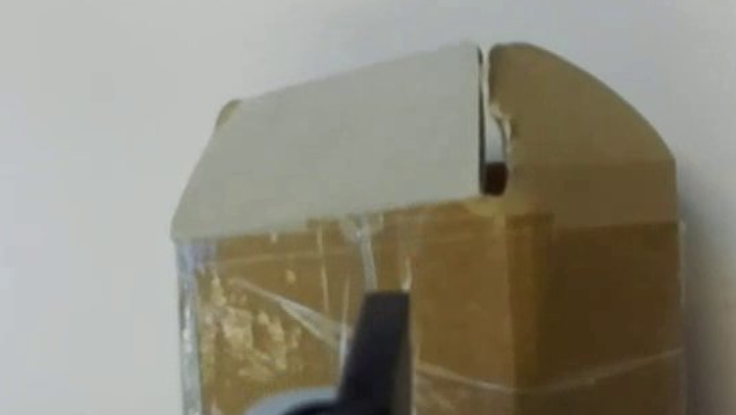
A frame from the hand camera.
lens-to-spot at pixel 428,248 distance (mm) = 216
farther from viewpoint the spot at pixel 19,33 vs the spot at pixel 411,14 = spot at pixel 19,33
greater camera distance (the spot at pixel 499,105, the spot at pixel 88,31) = spot at pixel 88,31
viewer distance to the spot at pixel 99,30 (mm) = 389
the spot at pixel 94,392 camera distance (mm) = 385
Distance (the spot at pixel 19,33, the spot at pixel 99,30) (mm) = 49
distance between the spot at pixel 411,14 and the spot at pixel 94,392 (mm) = 190
